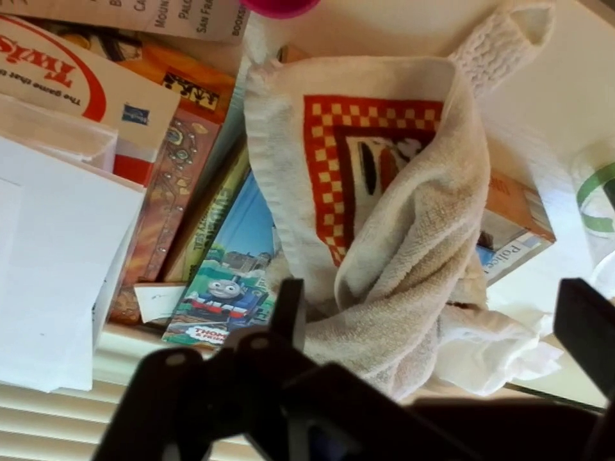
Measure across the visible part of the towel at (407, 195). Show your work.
Physical size ≈ 22.4 cm
Edges: (397, 57), (421, 384)
Apparent size = √((421 - 397)² + (384 - 57)²) = 328 px
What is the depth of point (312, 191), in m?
0.28
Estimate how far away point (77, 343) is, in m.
0.35
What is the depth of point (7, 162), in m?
0.21
